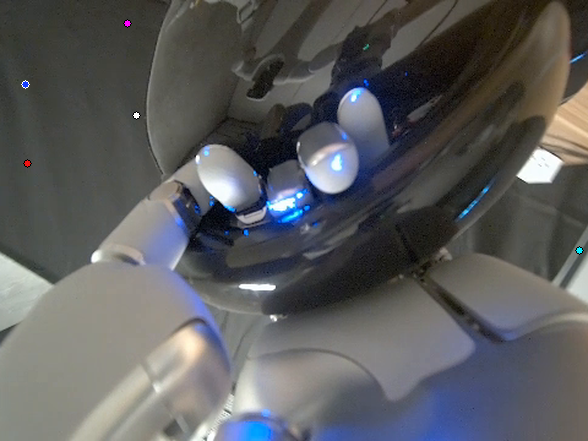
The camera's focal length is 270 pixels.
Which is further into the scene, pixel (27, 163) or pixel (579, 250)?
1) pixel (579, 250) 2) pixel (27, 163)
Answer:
2
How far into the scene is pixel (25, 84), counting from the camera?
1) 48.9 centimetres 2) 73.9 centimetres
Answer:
2
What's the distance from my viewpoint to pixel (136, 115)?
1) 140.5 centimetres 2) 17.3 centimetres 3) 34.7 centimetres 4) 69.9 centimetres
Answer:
4
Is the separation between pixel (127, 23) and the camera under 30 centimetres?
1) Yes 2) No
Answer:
2
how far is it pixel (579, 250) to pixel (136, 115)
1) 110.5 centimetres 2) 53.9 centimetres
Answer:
1
